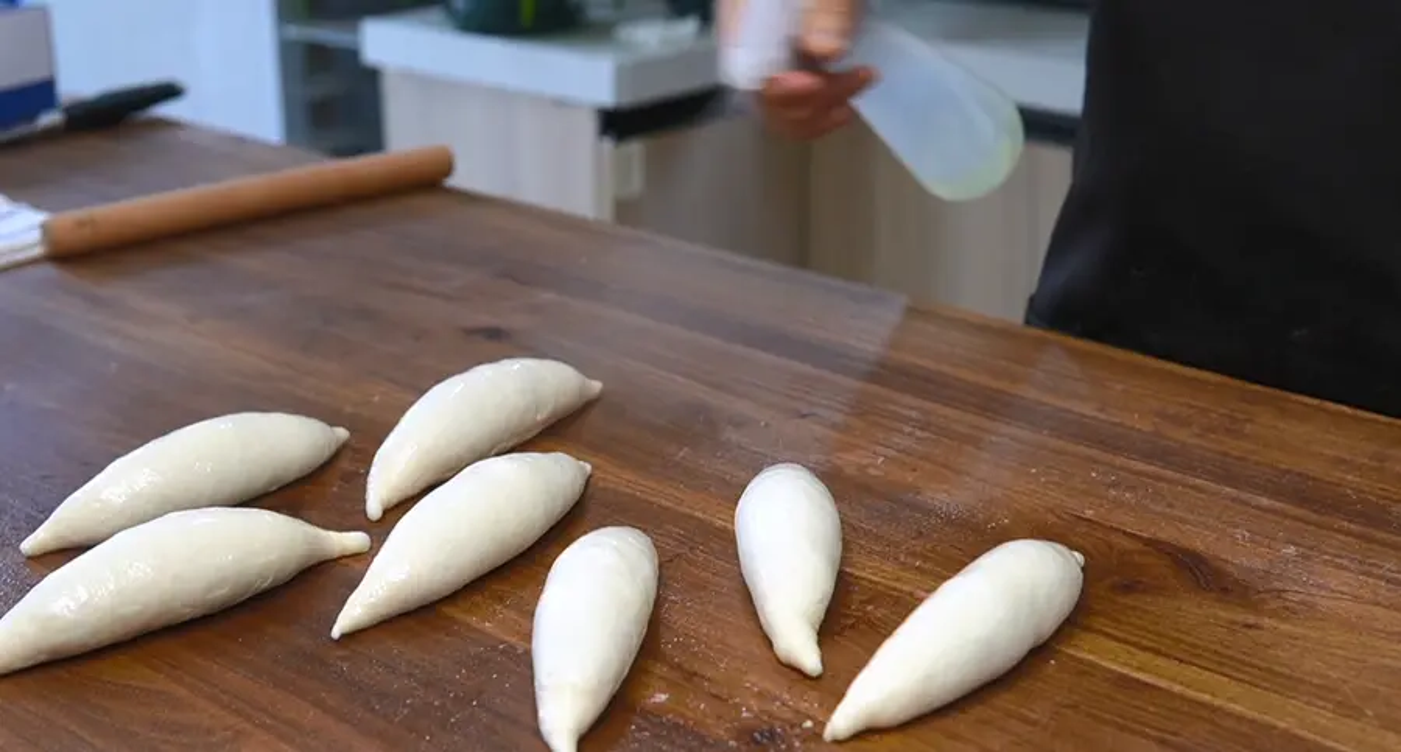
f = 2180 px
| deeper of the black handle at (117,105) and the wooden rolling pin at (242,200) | The black handle |
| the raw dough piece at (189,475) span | 0.16 metres |
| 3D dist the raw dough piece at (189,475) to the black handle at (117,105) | 0.60 metres |
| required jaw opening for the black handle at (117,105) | 0.02 metres |
